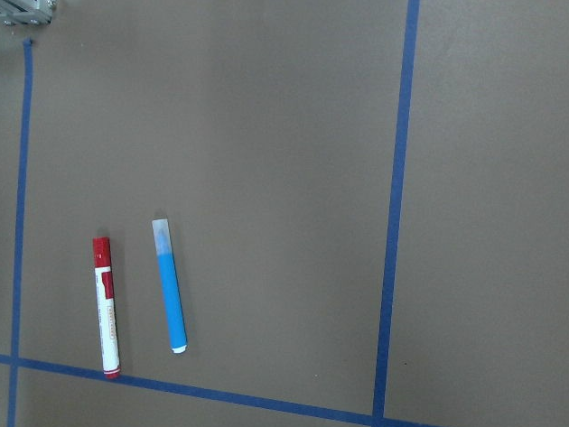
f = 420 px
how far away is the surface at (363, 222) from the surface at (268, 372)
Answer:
172mm or so.
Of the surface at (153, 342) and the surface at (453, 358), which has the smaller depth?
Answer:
The surface at (453, 358) is closest.
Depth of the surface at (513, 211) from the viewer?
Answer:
Somewhere near 362mm.
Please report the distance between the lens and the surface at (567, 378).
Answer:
It's 354mm away.
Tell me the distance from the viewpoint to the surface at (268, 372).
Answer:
It's 405mm away.
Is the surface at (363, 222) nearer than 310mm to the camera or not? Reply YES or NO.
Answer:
NO.
